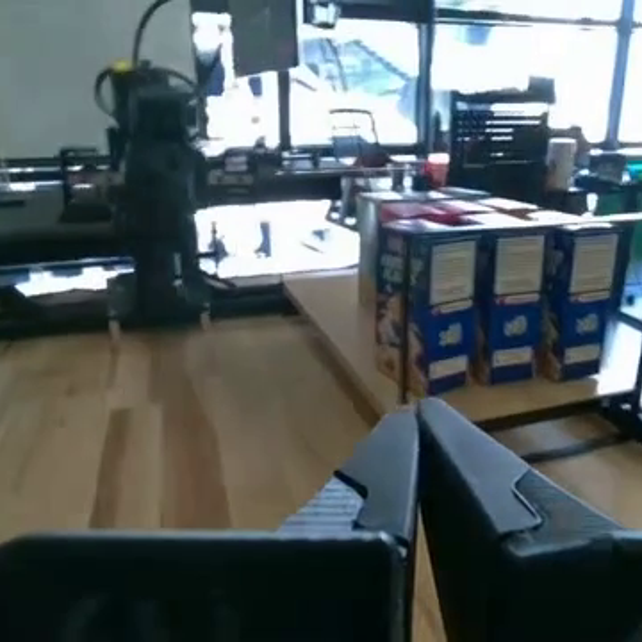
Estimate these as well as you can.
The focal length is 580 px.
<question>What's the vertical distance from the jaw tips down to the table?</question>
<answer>197 mm</answer>
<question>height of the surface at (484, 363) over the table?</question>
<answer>63 mm</answer>
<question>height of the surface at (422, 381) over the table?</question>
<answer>58 mm</answer>
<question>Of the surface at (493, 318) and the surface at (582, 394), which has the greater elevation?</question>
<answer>The surface at (493, 318)</answer>
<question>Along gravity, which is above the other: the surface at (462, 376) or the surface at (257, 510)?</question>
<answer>The surface at (462, 376)</answer>
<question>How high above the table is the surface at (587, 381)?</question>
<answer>46 mm</answer>
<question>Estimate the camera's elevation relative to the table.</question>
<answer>253 mm</answer>
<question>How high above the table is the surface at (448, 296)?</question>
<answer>122 mm</answer>
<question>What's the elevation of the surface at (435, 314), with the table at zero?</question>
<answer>111 mm</answer>
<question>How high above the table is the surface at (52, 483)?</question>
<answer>0 mm</answer>
